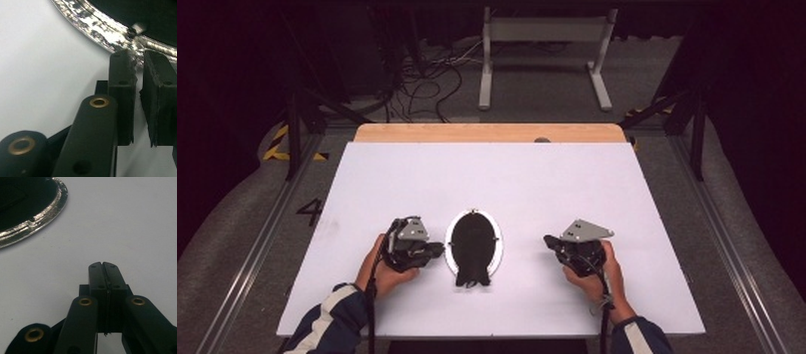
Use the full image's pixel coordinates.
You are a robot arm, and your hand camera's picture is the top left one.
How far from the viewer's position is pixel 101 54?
11.7 cm

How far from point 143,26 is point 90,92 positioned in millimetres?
43

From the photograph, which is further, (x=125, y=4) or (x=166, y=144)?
(x=125, y=4)

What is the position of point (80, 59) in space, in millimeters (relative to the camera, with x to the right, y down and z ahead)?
(-4, -16, 121)

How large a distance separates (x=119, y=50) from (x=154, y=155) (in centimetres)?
5.1

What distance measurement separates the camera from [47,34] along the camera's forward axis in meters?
0.131

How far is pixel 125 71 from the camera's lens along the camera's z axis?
80mm

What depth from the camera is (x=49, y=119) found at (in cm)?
10.9

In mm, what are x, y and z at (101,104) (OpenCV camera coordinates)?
(5, 5, 74)

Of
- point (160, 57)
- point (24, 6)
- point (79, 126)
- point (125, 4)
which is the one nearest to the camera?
point (79, 126)

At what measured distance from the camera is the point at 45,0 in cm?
13.8

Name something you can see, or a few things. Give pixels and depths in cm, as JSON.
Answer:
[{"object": "plate", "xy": [91, 23], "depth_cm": 10.9}]

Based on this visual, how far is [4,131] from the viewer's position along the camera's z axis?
110 mm

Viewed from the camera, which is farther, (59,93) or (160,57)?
(59,93)

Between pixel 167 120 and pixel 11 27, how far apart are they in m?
0.106

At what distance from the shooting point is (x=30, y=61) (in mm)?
125

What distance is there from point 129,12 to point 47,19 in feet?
0.173

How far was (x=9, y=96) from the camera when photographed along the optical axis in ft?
0.386
